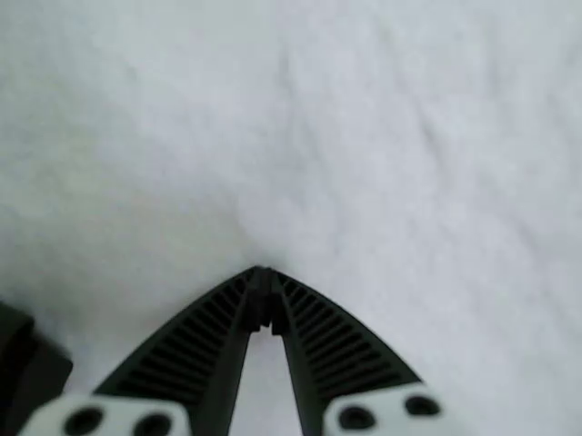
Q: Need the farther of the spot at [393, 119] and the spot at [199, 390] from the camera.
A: spot at [393, 119]
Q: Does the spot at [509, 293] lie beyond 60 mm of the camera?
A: Yes
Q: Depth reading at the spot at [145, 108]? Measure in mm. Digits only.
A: 114
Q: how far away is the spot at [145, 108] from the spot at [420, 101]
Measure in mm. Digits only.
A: 75
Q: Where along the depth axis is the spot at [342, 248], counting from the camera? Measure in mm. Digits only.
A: 120
